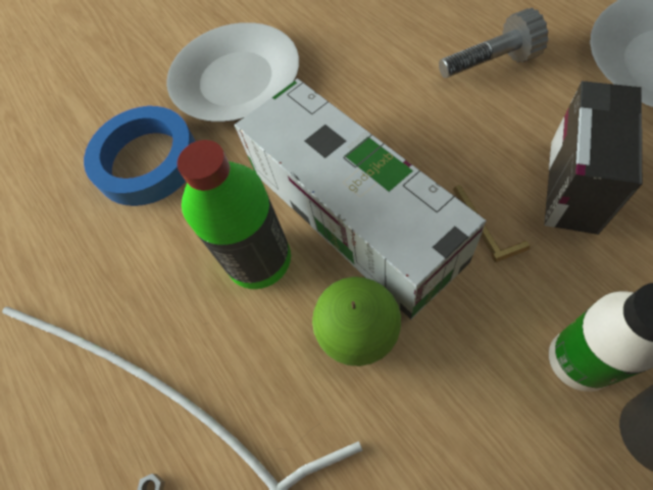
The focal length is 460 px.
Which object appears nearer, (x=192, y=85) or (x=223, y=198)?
(x=223, y=198)

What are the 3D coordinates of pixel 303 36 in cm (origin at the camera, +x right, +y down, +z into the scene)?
(-2.7, -24.5, 54.4)

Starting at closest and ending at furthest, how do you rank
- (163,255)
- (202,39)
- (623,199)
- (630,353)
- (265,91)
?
(630,353), (623,199), (163,255), (265,91), (202,39)

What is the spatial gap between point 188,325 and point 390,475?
201mm

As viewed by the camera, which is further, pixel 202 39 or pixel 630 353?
pixel 202 39

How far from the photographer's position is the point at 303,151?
373 millimetres

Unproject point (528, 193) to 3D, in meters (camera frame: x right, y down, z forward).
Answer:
(0.181, -0.046, 0.416)

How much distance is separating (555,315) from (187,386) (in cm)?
29.9

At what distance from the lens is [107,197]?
467 millimetres

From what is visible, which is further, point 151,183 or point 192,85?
point 192,85

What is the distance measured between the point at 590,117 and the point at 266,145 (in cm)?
25.2

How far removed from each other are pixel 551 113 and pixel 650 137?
0.289ft

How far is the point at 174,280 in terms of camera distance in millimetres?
418

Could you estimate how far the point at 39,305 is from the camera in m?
0.42

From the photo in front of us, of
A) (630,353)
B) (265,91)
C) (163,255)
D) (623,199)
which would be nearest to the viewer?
(630,353)

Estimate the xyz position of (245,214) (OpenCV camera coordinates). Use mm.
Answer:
(-55, -20, 313)

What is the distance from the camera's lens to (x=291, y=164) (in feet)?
1.21

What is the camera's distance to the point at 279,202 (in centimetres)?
44.2

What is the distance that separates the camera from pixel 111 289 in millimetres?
421

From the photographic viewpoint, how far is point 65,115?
1.739 feet

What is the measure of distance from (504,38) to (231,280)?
356 millimetres

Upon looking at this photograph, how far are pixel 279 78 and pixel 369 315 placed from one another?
30.6cm

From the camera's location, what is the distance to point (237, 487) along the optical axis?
0.34m
